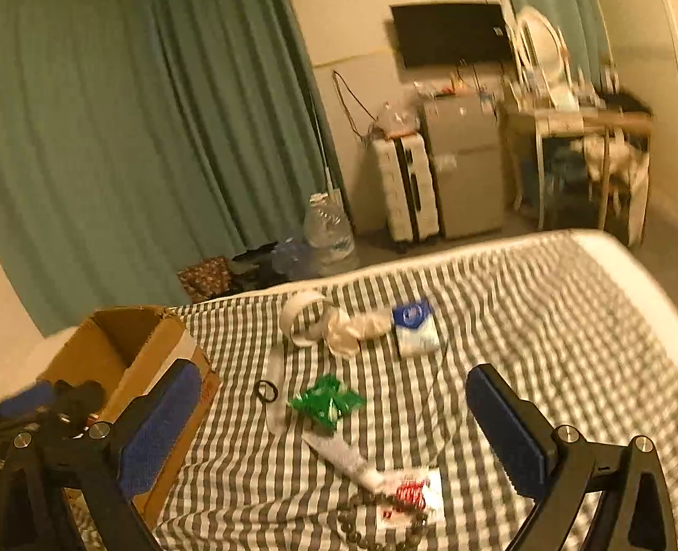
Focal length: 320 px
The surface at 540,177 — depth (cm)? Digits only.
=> 146
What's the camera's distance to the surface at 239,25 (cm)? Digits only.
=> 150
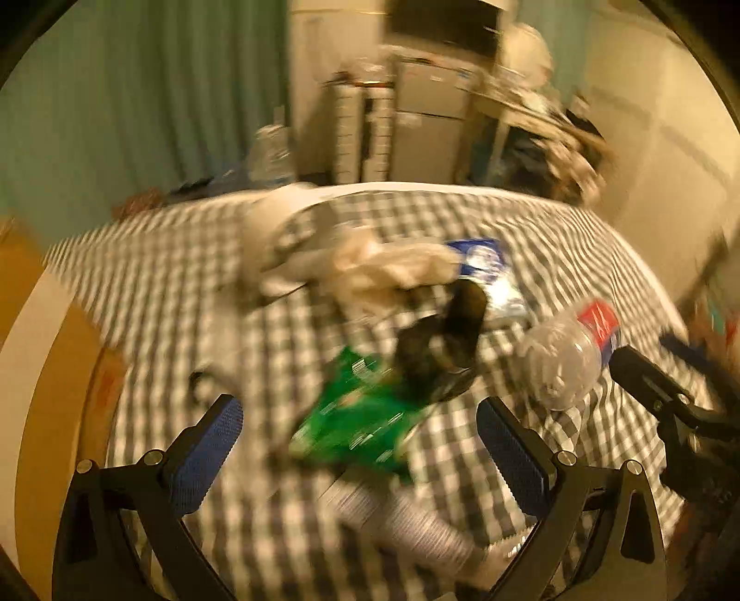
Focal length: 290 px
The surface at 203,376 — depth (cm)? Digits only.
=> 17
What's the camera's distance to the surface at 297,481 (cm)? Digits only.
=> 13
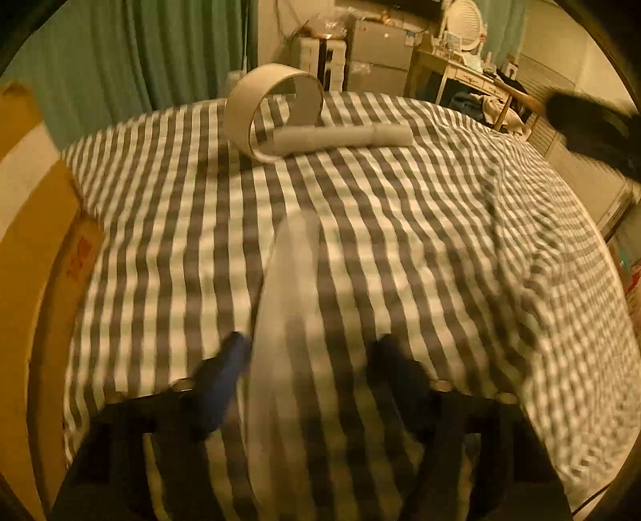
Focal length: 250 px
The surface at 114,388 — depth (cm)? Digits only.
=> 9
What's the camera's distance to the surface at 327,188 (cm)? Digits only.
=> 16
